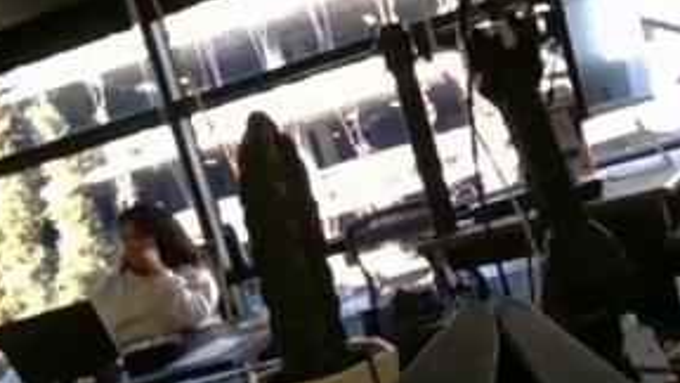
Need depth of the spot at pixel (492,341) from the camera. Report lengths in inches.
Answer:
3.4 inches
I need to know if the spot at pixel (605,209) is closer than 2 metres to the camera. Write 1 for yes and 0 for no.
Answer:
1
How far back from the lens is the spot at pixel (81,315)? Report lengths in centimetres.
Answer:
227.1 centimetres
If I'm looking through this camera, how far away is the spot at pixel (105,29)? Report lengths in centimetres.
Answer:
349.9 centimetres
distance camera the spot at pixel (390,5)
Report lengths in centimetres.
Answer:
333.7 centimetres
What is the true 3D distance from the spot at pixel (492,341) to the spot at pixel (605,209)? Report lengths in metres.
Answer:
1.188 metres
